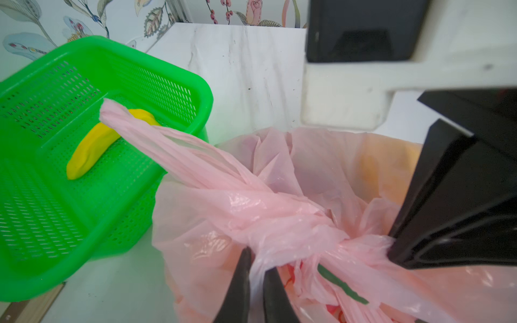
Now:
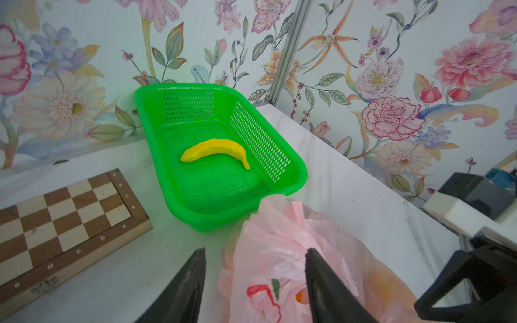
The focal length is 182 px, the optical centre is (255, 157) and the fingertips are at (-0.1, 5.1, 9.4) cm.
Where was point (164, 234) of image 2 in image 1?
[81, 282]
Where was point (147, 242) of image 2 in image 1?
[65, 303]
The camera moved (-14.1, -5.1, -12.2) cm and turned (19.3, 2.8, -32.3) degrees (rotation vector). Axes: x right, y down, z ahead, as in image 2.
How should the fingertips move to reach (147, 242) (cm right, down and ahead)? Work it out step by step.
Same point in image 1: (65, 303)
Lens distortion: small
Corrected for the turn = (65, 303) rotated by (-19.3, -2.8, 32.3) degrees = (-102, 252)
Disparity in x = -102 - 147 = -249 px
Pixels from centre = -102 - 255 = -357 px
Depth = (focal length * move right - pixels from centre * move ahead) / disparity = (182 * (-14.1) - (-357) * (-12.2)) / (-249) = (-2566.2 - 4355.4) / (-249) = -6921.6 / (-249) = 27.8 cm
Right of the camera ~ -16.5 cm
Down from the camera ~ 12.2 cm
Offset = (right, down, depth) - fingertips = (-16.5, 12.2, 27.8) - (-0.1, 5.1, 9.4) = (-16.4, 7.1, 18.4) cm
Would the fingertips close on that exact spot? no
